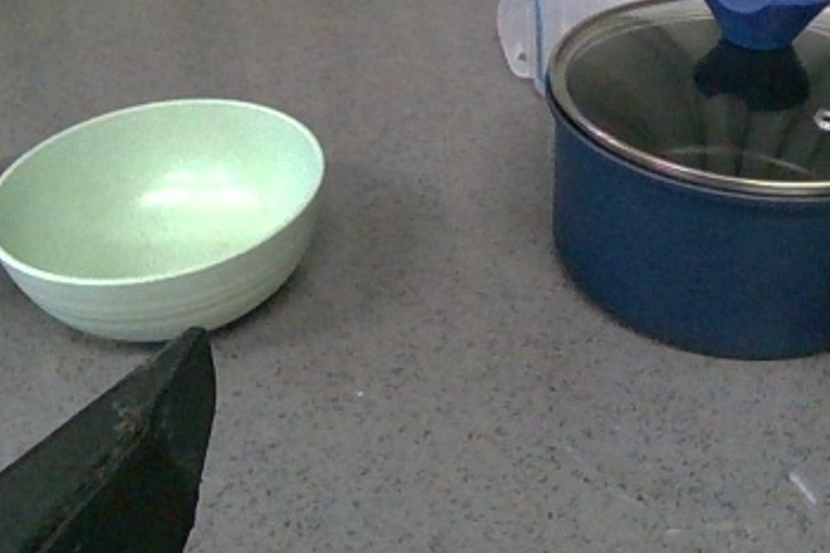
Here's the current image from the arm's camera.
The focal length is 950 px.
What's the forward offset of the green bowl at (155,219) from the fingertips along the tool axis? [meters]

0.282

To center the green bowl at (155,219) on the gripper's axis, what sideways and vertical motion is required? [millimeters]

171 to the left, 179 down

